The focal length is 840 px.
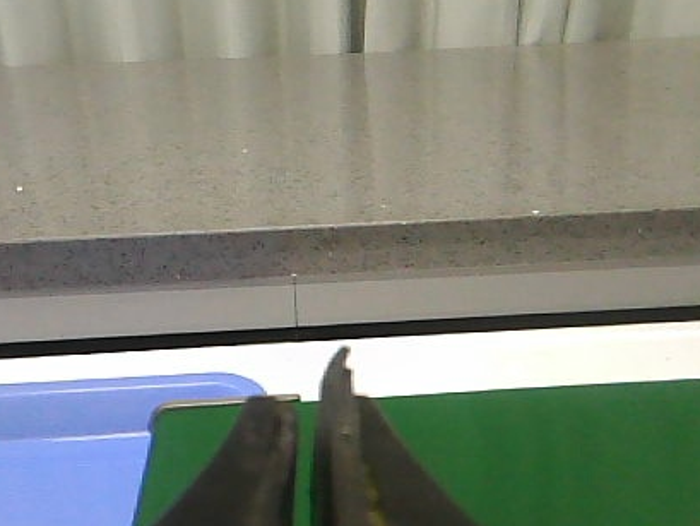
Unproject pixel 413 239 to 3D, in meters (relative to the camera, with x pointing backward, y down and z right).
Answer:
(-0.609, -0.017, 0.046)

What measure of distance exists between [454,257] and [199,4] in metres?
0.634

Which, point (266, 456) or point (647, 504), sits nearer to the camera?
point (266, 456)

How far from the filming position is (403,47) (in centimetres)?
113.9

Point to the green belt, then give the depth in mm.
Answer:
(620,480), 387 mm

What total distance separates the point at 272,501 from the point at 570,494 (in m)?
0.322

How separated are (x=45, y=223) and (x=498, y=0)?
2.339 feet

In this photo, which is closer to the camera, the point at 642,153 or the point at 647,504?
the point at 647,504

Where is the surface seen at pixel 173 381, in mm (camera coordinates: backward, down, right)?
(-532, 75, -113)

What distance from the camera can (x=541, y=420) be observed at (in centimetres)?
42.7

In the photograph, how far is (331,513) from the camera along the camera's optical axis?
8.9cm

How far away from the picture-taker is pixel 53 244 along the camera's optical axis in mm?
585

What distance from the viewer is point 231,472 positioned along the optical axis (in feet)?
0.297

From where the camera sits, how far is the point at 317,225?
60.1 centimetres

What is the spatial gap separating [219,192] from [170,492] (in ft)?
1.065

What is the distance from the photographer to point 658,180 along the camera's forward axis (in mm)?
671

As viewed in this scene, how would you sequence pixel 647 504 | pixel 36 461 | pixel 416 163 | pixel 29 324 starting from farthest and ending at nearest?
pixel 416 163 > pixel 29 324 > pixel 36 461 > pixel 647 504

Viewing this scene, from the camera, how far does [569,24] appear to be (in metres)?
1.127
